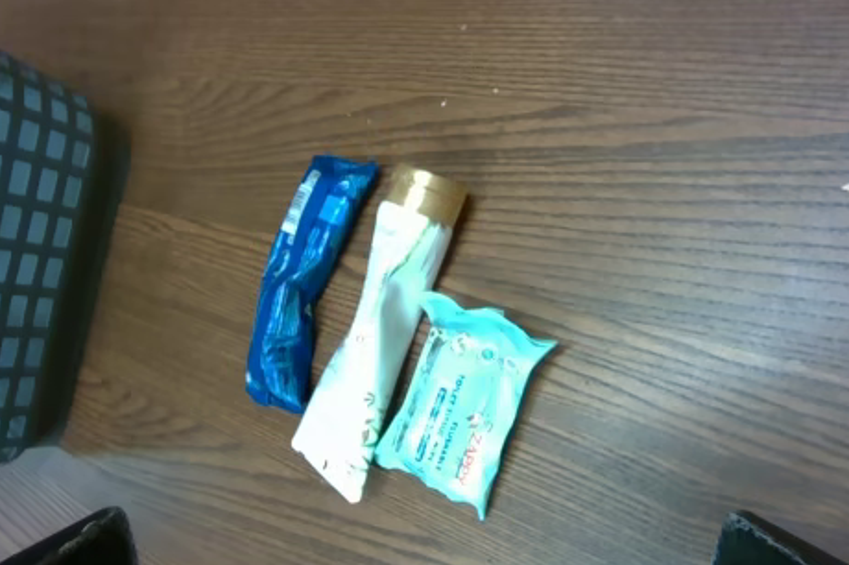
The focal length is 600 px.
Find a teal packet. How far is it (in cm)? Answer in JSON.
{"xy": [449, 429], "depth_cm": 35.1}
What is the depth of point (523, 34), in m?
0.384
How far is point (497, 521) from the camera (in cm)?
36.7
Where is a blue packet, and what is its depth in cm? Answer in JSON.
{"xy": [338, 178], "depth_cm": 41.6}
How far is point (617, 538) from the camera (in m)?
0.333
